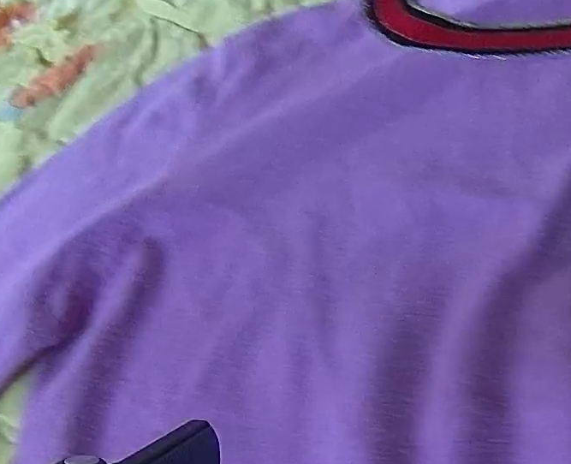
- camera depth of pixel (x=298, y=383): 22 cm
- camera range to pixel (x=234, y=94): 36 cm
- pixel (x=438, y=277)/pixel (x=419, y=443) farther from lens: pixel (x=438, y=277)
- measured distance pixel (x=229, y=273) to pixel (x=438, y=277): 9 cm
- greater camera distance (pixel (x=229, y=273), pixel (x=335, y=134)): pixel (x=335, y=134)
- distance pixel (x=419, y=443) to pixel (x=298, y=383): 5 cm
